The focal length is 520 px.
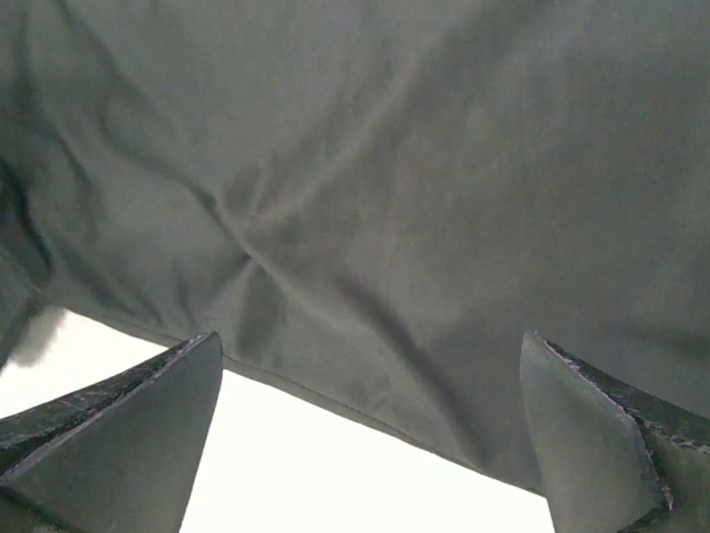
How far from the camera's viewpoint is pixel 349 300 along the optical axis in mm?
260

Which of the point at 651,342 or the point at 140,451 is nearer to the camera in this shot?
the point at 140,451

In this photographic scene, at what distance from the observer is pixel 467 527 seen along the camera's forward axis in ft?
0.84

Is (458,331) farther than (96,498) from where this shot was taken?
Yes

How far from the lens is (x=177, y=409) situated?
120 millimetres

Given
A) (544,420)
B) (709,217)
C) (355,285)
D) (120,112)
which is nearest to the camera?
(544,420)

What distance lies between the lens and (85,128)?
29.4 cm

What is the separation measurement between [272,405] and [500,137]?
0.18 m

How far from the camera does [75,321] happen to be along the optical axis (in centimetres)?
31.4

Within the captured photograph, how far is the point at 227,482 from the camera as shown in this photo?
11.63 inches

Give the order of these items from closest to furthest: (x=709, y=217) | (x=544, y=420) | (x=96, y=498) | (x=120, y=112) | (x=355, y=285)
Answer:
(x=96, y=498) → (x=544, y=420) → (x=709, y=217) → (x=355, y=285) → (x=120, y=112)

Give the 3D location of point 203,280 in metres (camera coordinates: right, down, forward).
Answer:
(-0.081, 0.008, 0.285)

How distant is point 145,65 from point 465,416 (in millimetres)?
241

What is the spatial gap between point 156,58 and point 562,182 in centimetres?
21.1

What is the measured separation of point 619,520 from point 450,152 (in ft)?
0.59

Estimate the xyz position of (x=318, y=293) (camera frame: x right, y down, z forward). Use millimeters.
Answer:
(-18, 14, 265)

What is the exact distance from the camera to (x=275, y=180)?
264 mm

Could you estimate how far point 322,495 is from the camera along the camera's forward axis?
27.8 centimetres

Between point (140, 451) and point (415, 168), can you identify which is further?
point (415, 168)

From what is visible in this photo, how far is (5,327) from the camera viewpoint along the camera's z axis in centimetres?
32.7

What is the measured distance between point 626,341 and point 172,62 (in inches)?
10.17

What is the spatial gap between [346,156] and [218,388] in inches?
5.48

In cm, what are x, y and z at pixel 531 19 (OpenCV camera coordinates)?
(7.5, -10.6, 21.9)
